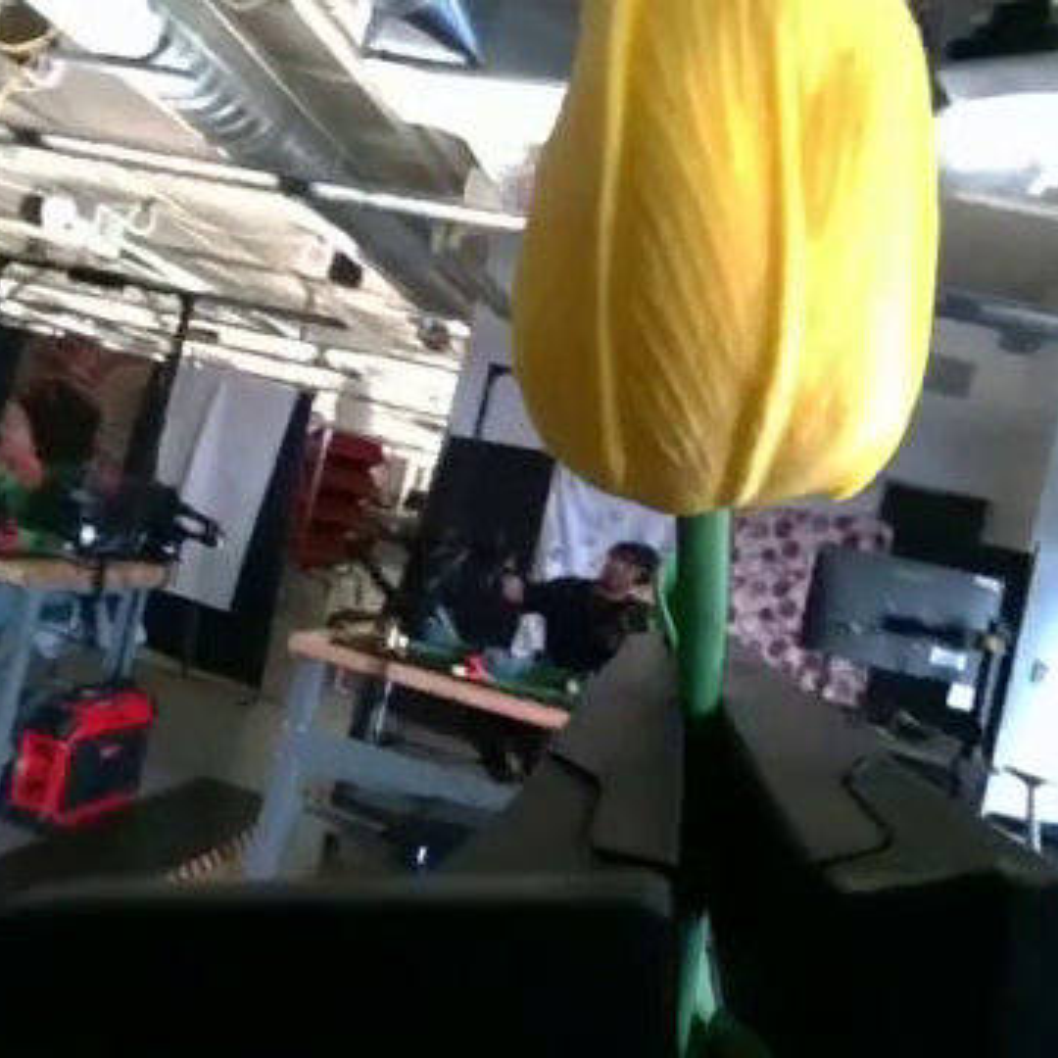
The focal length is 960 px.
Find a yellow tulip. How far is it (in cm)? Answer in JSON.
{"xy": [727, 251], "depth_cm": 7.9}
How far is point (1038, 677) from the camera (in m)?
4.073
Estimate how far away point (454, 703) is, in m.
2.903
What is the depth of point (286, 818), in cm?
300.5
